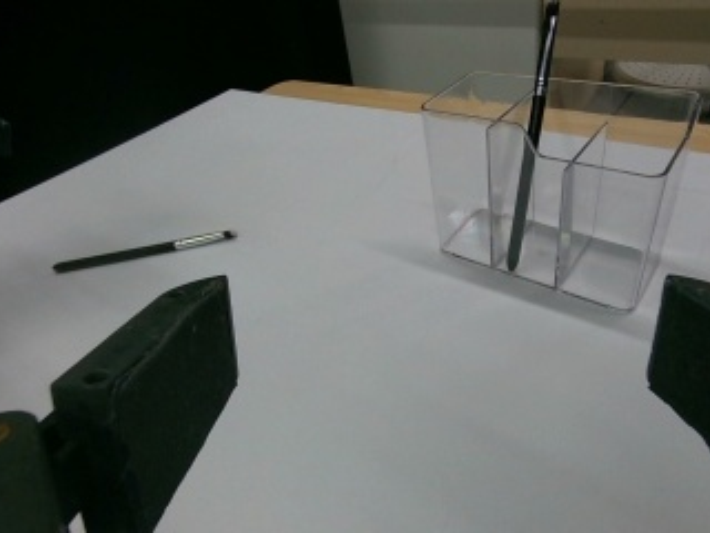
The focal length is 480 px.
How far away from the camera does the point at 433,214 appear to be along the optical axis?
0.359 metres

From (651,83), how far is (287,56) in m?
1.231

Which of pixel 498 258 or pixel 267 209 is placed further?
pixel 267 209

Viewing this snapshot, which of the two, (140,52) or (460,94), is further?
(140,52)

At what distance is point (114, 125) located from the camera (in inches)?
54.33

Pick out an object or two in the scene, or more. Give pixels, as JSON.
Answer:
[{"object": "clear organizer", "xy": [562, 185]}]

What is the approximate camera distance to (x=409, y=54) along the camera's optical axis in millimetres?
1655

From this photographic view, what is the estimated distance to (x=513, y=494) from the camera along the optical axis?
19.2cm

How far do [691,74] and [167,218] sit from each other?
1830mm

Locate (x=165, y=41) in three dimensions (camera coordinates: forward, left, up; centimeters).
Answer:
(142.5, 53.8, 64.5)

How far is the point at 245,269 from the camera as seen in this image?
1.156 ft

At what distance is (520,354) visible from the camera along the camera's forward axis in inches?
9.58

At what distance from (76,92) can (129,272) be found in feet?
3.747

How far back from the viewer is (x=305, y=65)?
161.5cm

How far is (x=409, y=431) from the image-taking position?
0.224m

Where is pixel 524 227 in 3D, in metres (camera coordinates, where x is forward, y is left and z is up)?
(0.259, -0.094, 0.021)

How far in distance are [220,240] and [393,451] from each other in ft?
0.771

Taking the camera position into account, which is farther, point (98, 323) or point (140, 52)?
point (140, 52)
